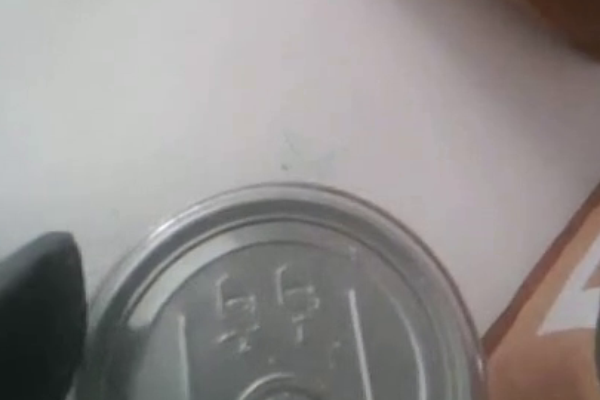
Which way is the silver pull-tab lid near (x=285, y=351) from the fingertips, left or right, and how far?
left: 0.4 in
